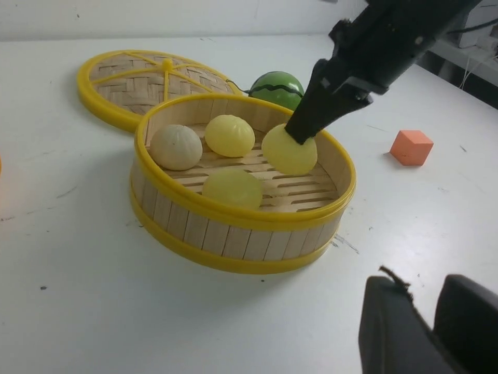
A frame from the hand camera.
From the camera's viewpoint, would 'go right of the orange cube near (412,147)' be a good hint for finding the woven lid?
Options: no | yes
no

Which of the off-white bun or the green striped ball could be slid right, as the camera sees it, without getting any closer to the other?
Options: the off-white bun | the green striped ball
the green striped ball

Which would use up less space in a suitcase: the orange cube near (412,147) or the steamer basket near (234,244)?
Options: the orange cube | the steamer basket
the orange cube

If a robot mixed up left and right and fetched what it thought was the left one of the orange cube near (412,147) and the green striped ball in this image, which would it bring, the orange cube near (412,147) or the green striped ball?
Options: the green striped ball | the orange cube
the orange cube

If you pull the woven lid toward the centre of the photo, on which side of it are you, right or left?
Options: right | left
right

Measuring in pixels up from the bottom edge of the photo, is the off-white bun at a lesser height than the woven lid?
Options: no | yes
yes

